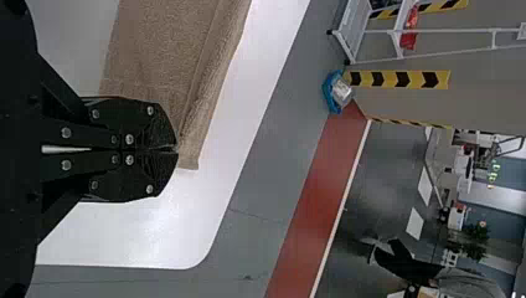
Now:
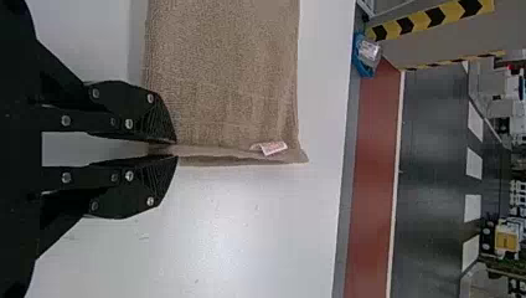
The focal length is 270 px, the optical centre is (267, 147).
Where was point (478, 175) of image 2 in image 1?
[416, 235]
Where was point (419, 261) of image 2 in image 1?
out of view
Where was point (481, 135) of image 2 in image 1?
[428, 201]
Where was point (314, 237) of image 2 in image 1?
[204, 196]
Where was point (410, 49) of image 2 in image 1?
[377, 101]
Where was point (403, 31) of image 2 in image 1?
[375, 83]
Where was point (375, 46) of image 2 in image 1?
[348, 88]
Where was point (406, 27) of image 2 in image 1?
[377, 81]
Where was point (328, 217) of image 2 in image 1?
[223, 186]
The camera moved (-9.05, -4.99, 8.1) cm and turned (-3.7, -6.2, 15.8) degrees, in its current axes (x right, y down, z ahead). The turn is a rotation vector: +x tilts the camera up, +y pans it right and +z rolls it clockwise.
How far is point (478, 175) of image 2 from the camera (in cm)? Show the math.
Match in image 1: (416, 235)
Lens distortion: small
Corrected for the turn = (416, 235) rotated by (3.7, 6.2, -15.8) degrees = (471, 172)
Parallax in x = 471 - 478 = -7 px, too small to triangulate
Estimated depth: about 637.7 cm
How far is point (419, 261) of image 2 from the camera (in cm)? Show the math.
Match in image 1: out of view, so can't triangulate
Estimated depth: about 331.0 cm
